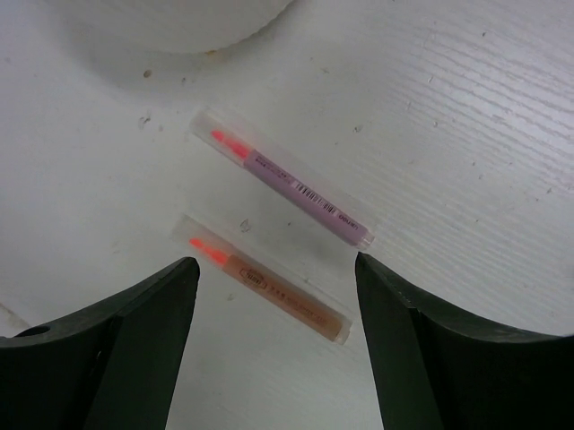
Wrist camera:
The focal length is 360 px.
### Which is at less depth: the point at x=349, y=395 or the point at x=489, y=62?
point at x=489, y=62

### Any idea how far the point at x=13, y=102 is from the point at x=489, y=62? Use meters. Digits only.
0.288

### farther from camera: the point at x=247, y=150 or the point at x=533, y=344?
point at x=247, y=150

